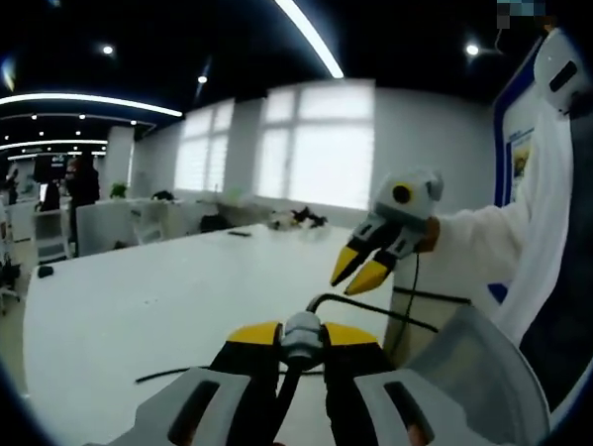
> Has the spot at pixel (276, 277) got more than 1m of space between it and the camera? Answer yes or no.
no
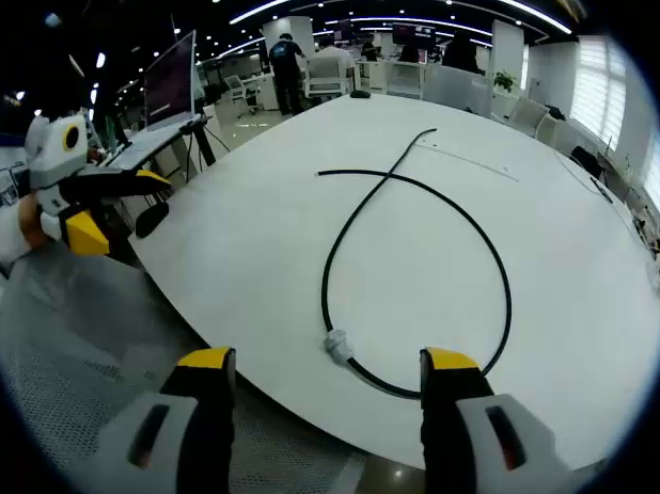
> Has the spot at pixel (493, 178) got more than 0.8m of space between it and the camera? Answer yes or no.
no
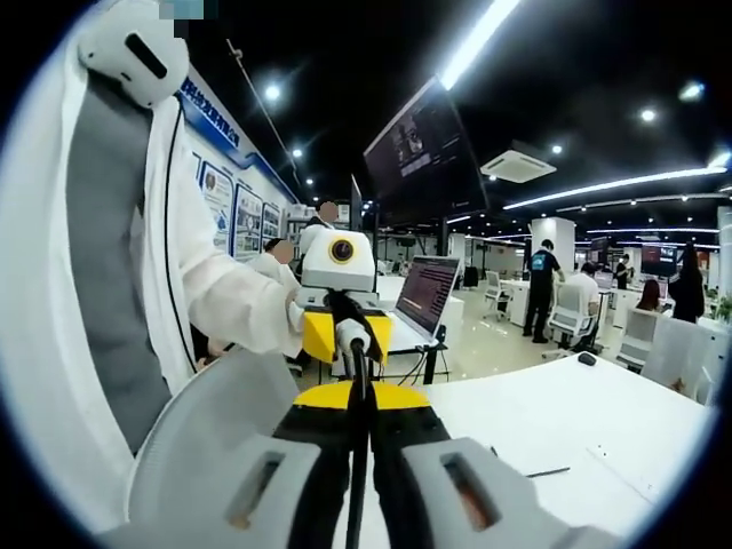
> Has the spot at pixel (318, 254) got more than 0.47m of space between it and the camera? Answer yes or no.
no
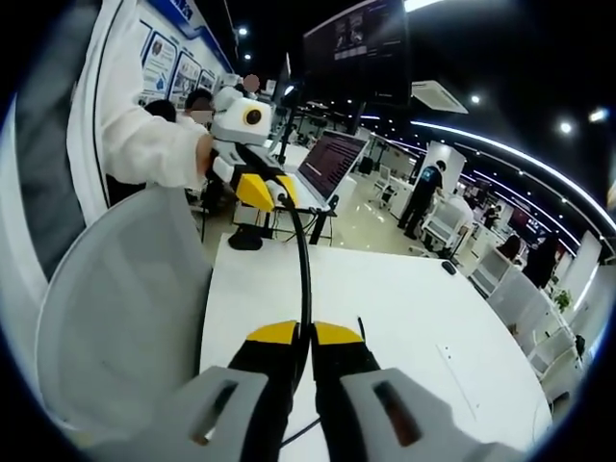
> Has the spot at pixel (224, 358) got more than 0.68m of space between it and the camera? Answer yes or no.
no
